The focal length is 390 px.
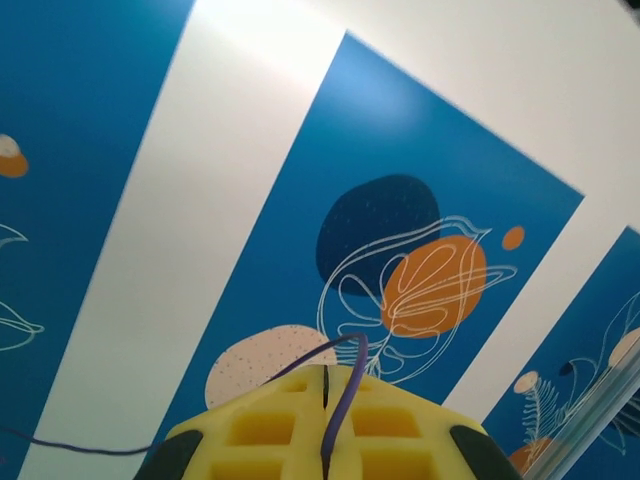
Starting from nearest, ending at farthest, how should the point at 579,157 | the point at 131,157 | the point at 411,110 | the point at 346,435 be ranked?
the point at 346,435 → the point at 131,157 → the point at 411,110 → the point at 579,157

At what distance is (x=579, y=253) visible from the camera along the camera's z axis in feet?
1.948

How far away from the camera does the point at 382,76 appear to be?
0.382m

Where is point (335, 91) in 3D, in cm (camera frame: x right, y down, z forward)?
(1.4, -14.0, 37.3)

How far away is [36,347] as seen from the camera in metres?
0.379

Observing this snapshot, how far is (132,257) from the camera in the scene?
1.226ft

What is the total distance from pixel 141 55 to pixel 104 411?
1.226 feet

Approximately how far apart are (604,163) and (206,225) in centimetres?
52.8

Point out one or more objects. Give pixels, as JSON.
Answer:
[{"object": "hair-thin dark strand", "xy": [362, 352]}]

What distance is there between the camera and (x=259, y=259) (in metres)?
0.420

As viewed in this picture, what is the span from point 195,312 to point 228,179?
0.150m

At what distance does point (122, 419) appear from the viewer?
1.464 feet

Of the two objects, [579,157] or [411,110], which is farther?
[579,157]

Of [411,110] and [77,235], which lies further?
[411,110]

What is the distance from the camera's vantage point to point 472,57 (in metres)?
0.405

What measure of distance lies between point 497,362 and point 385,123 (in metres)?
0.457

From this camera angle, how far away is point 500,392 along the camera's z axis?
2.231 feet

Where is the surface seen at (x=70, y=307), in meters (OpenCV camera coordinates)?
(-0.240, 0.065, 0.374)
